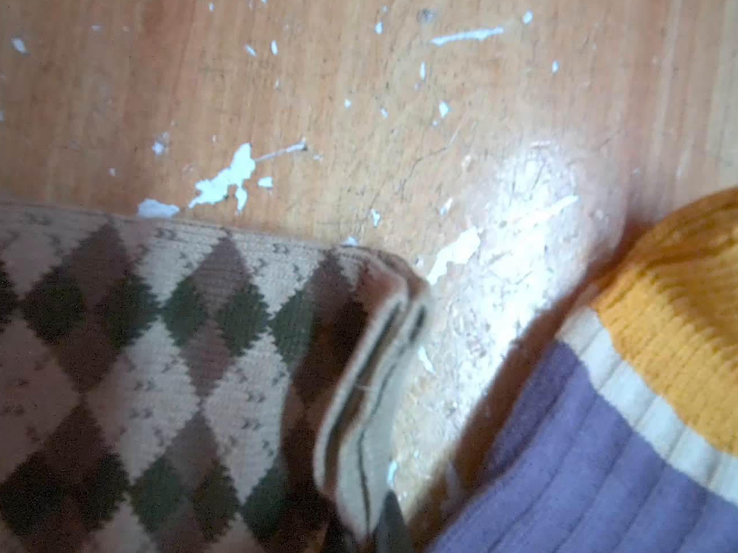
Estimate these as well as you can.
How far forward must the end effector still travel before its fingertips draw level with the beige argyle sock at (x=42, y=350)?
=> about 0.5 in
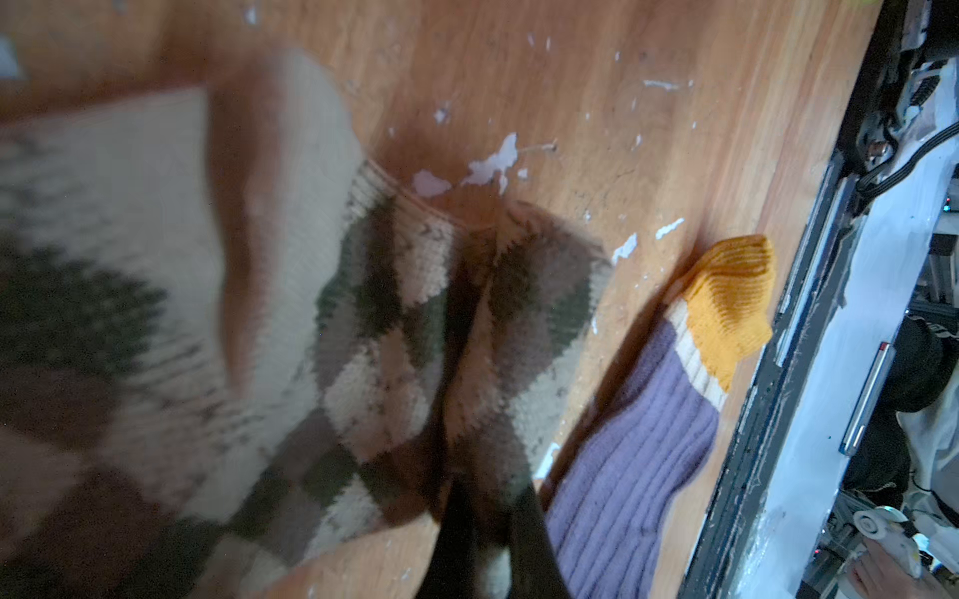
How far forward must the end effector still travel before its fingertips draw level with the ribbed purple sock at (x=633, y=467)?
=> about 1.4 in
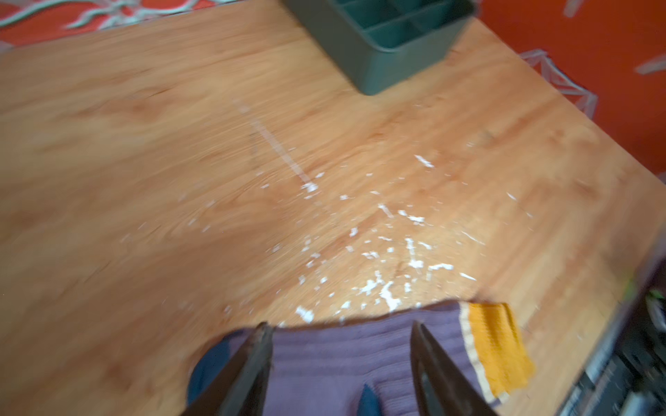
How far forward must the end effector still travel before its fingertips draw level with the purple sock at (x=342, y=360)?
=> about 3.0 in
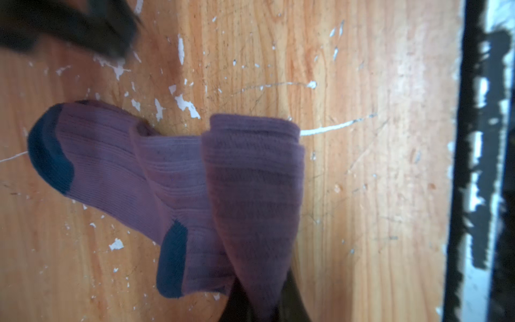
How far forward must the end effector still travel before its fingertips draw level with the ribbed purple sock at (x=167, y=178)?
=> about 1.1 in
